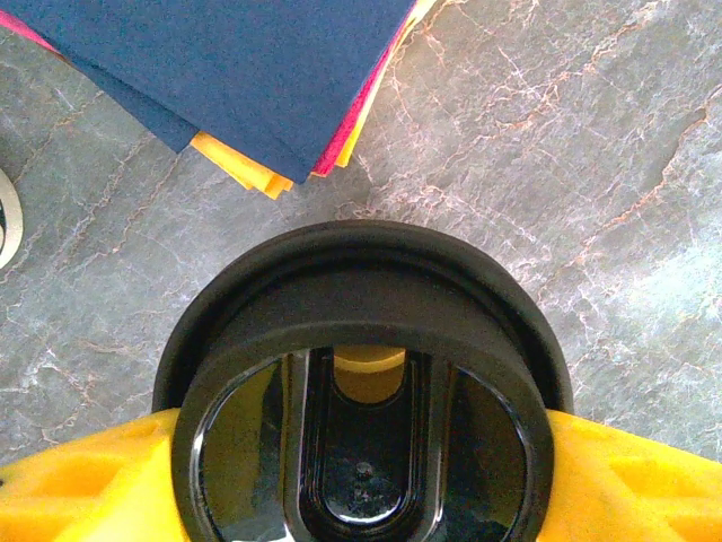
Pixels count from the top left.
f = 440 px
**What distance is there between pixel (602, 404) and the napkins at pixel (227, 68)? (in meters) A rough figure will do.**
I get 0.21 m.

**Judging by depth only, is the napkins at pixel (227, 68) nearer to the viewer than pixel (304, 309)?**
No

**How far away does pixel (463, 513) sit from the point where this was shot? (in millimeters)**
Somewhere near 87 mm.

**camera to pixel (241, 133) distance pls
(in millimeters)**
Roughly 113 mm from the viewpoint.

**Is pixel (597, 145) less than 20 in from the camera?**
Yes

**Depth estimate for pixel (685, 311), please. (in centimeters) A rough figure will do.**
The depth is 20 cm.

